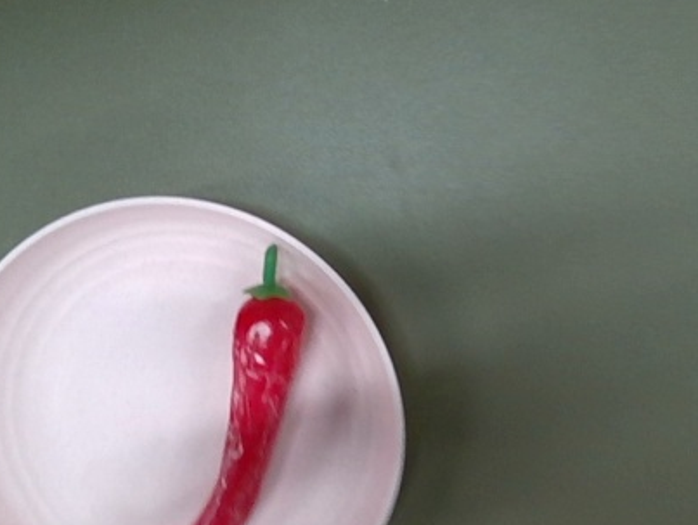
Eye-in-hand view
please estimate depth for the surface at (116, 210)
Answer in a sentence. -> The z-distance from the camera to the surface at (116, 210) is 27.8 cm.
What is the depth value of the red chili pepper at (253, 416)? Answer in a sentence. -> The distance between the lens and the red chili pepper at (253, 416) is 28.4 cm.
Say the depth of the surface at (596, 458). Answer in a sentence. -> The surface at (596, 458) lies at roughly 29.7 cm from the camera.
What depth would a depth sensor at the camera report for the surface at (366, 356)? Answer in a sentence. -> The camera is separated from the surface at (366, 356) by 28.3 cm.
